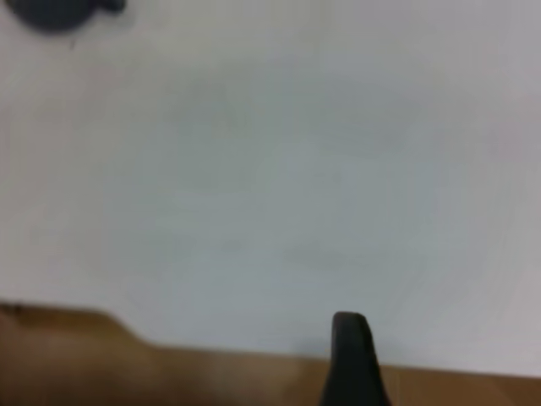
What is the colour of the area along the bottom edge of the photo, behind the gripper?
The area along the bottom edge is brown.

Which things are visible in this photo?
A pale flat surface, a brown area along the bottom, a dark rounded object in the top-left corner and a black finger-like part at the bottom edge are visible.

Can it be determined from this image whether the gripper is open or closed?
No, it is unclear.

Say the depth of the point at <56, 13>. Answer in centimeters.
49.1 centimetres

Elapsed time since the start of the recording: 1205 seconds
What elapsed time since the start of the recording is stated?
1205 seconds

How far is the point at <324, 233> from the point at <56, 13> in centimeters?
32.7 centimetres

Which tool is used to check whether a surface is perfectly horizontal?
A spirit level

